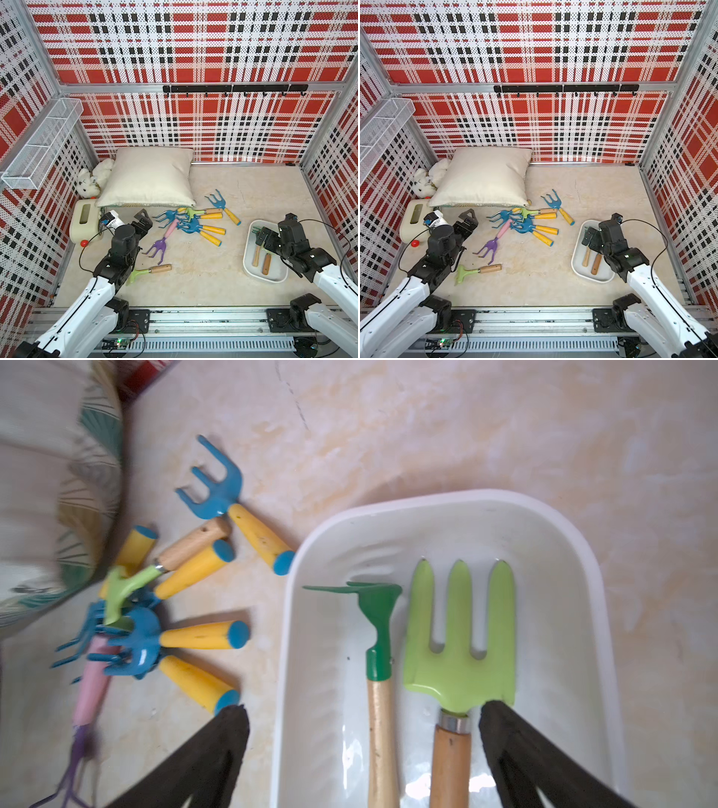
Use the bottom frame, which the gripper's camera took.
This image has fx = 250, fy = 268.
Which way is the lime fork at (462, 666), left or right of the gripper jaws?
right
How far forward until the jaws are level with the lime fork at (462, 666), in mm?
69
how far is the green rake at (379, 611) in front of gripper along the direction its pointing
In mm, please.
84
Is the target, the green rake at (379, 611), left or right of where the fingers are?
right
